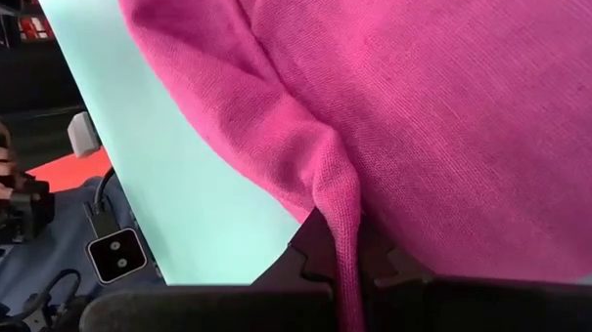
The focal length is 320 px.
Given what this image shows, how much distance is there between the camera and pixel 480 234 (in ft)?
0.304

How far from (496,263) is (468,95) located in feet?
0.163

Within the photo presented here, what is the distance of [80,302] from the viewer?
38.4 cm

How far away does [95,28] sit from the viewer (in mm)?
277

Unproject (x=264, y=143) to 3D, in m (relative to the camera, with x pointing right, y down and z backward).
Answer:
(-0.011, -0.008, -0.111)

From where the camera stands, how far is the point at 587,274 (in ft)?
0.266

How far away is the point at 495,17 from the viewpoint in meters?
0.082

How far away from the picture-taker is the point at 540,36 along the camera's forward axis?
77 millimetres

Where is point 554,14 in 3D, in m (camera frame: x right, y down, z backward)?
(0.062, -0.037, -0.075)

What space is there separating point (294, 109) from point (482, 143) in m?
0.062

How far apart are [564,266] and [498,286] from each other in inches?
2.75

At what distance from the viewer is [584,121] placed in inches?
2.94

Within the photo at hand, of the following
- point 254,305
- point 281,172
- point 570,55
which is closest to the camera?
point 254,305

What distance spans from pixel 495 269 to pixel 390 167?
0.043m

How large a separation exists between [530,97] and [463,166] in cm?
2.4

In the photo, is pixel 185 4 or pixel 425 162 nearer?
pixel 425 162

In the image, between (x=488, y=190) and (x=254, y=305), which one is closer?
(x=254, y=305)

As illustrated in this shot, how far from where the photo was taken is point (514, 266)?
90 mm

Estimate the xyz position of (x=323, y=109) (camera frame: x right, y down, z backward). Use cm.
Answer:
(1.0, -2.1, -11.6)

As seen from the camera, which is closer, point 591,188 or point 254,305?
point 254,305

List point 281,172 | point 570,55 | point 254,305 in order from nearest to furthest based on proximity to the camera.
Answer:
point 254,305, point 570,55, point 281,172

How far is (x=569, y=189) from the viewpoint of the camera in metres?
0.079

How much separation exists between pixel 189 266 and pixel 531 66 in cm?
28.6
